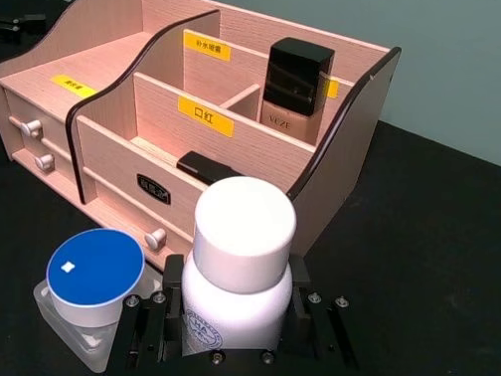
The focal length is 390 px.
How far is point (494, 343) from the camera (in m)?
0.248
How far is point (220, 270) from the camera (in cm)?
12.4
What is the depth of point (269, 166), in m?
0.260
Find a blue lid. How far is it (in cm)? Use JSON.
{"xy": [95, 268], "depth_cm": 21.9}
